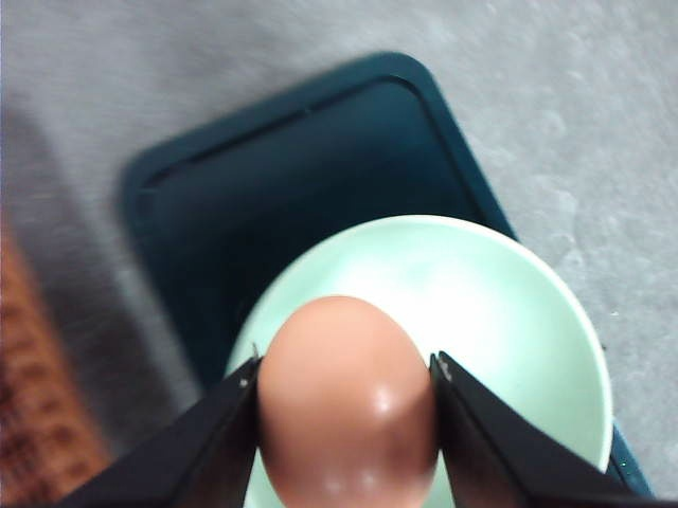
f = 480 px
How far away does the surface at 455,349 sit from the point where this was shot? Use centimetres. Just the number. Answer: 21.9
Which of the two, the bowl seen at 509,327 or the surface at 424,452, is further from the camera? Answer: bowl seen at 509,327
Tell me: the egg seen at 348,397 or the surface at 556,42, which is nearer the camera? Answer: egg seen at 348,397
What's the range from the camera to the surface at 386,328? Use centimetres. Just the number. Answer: 11.4
